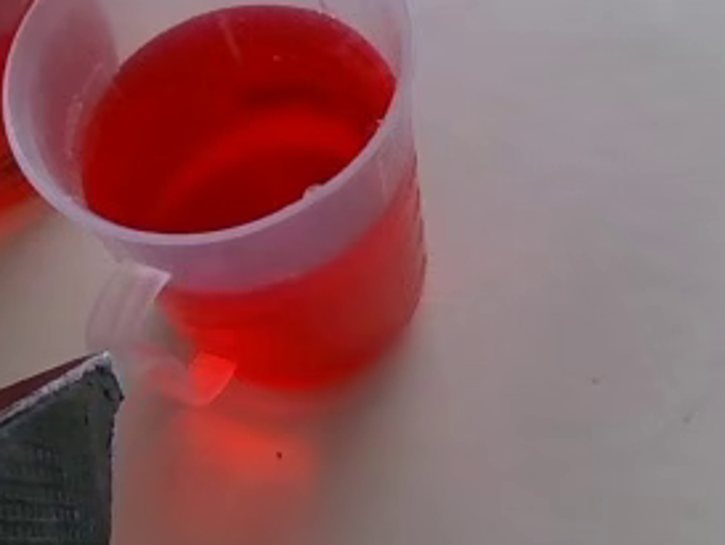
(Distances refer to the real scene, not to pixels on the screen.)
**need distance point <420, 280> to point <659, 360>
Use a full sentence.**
The segment joining point <420, 280> and point <659, 360> has a length of 59 millimeters.

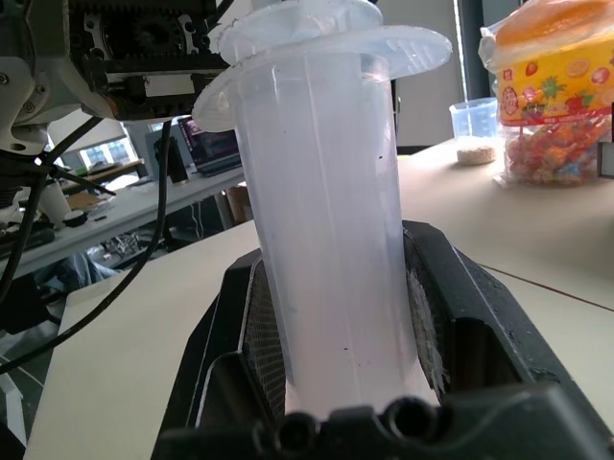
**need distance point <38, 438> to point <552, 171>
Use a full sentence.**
The segment joining point <38, 438> and point <552, 171> has a length of 581 millimeters.

